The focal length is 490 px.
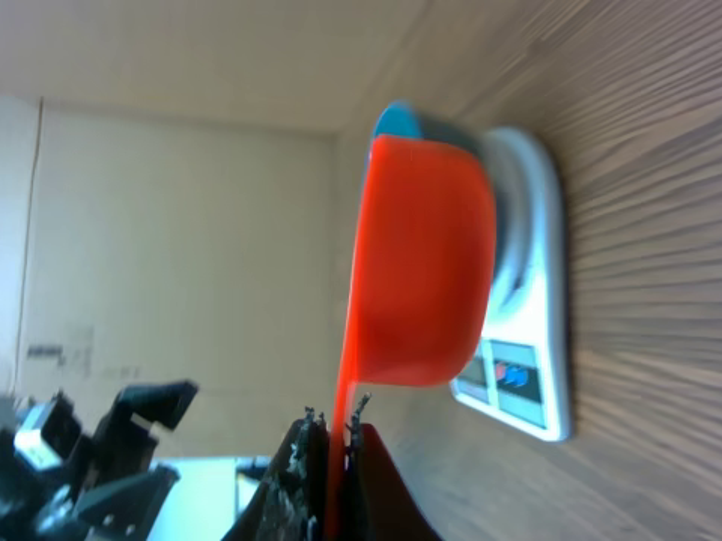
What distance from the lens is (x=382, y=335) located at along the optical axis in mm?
101

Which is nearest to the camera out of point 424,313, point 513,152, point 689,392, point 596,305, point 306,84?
point 424,313

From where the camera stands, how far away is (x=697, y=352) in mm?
230

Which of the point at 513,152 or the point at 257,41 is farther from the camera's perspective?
the point at 257,41

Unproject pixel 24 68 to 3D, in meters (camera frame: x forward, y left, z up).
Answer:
(0.764, 0.542, 0.326)

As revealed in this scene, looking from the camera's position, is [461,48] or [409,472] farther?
[409,472]

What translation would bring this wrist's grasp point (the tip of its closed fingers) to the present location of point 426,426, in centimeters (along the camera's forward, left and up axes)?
(45.7, -7.6, -14.1)

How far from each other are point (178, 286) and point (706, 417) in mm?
984

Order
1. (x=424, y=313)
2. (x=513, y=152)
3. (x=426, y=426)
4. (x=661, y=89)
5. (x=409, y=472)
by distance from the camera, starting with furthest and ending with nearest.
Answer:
(x=409, y=472), (x=426, y=426), (x=513, y=152), (x=661, y=89), (x=424, y=313)

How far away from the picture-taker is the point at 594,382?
0.29m

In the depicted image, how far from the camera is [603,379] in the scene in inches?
11.28

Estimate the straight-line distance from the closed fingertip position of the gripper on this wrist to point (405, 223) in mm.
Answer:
46

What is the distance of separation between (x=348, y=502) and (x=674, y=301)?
23.1 cm

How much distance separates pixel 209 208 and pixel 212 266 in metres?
0.13

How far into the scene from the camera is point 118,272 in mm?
1000

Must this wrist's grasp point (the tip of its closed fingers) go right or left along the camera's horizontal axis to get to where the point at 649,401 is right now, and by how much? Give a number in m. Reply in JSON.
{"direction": "right", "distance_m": 0.152}

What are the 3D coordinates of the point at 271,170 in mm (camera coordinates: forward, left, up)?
(1081, 199, 223)

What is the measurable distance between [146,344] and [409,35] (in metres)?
0.80

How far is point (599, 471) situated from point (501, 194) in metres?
0.18

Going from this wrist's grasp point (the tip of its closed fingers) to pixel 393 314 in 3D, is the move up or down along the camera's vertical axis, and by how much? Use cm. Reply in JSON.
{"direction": "up", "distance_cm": 2.5}

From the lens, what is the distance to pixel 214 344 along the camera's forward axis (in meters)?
1.07

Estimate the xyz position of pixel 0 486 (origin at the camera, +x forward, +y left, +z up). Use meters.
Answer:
(0.430, 0.326, -0.195)

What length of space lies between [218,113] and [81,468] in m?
0.73

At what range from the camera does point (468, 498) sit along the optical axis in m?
0.45

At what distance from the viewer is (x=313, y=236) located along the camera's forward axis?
1.13 m

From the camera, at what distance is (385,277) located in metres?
0.10

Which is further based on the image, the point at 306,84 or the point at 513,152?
the point at 306,84
